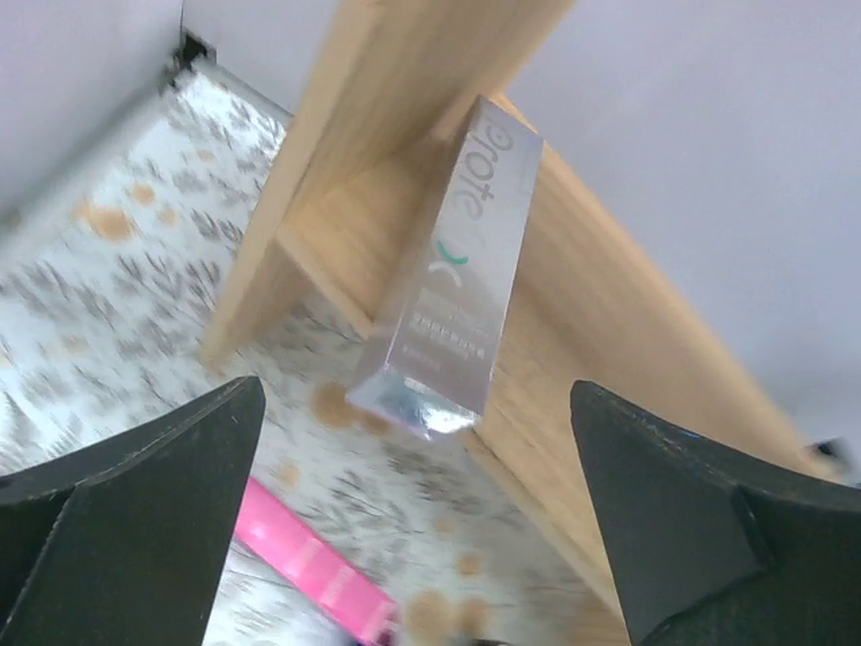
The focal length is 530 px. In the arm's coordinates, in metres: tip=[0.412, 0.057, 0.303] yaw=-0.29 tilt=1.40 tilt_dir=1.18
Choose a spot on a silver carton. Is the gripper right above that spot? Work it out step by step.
Silver carton: pixel (425, 364)
Spot straight below the gripper: (218, 521)
Error right in the picture ~ 0.020 m
Error up in the picture ~ 0.025 m
Picture right, in the arm's axes = (cos(yaw), sin(yaw)) = (cos(-0.29), sin(-0.29)) = (0.958, -0.286)
Picture up, in the arm's axes = (-sin(yaw), cos(yaw)) = (0.286, 0.958)
Move = error right * picture right + error up * picture up = 0.020 * (0.958, -0.286) + 0.025 * (0.286, 0.958) = (0.026, 0.018) m
New position = tip + move = (0.412, 0.057) + (0.026, 0.018) = (0.438, 0.075) m
Length of the move = sqrt(0.026**2 + 0.018**2) = 0.032 m
Lined up (within 0.02 m)? 0.032 >= 0.02, so no
